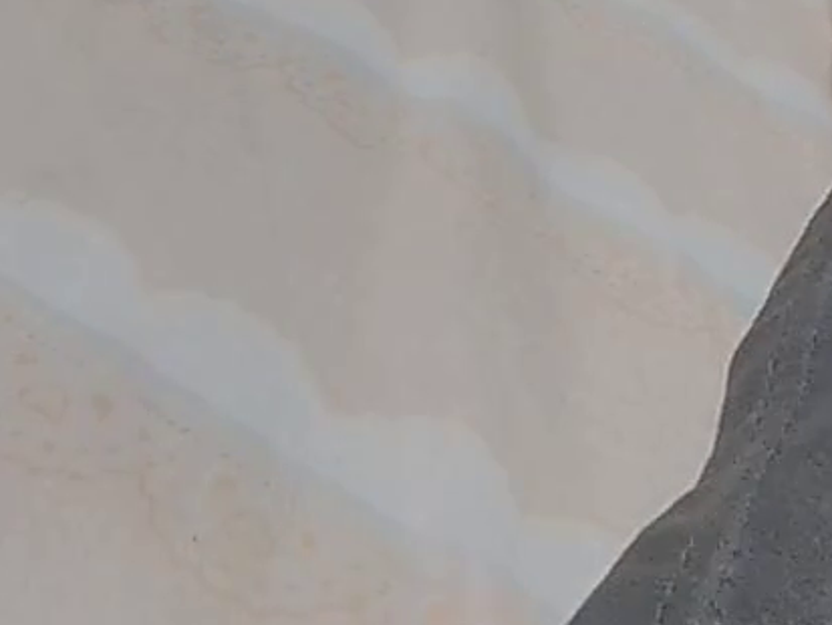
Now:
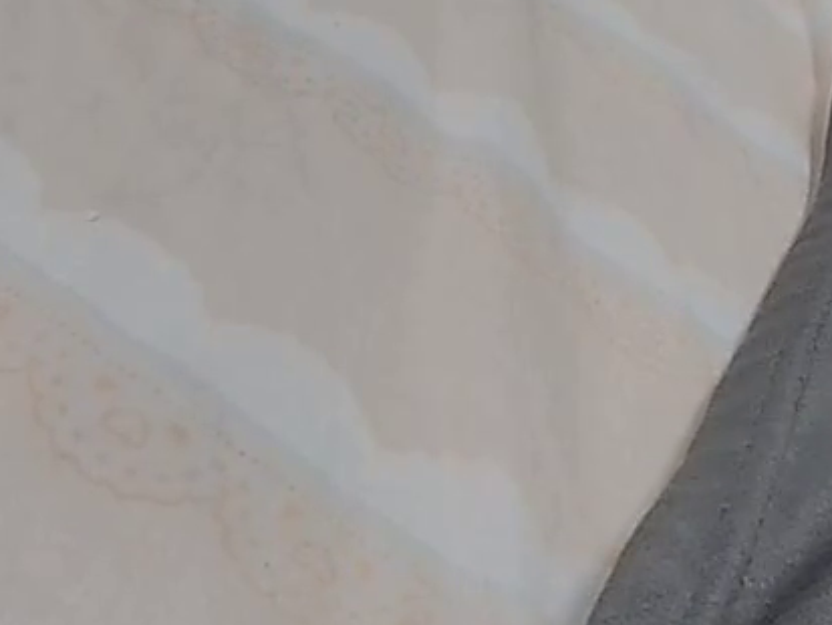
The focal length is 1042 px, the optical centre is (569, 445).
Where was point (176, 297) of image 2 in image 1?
[108, 269]
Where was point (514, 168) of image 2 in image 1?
[489, 125]
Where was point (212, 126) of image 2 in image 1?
[157, 103]
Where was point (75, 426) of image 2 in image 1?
out of view
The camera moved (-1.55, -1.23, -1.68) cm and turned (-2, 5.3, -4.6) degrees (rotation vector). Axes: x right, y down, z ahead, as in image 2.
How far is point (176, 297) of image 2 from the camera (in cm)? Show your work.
Match in image 1: (108, 269)
Lens distortion: too large to triangulate
Estimated depth ≈ 14.0 cm
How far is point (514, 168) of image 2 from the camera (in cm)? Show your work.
Match in image 1: (489, 125)
Lens distortion: too large to triangulate
Estimated depth ≈ 19.1 cm
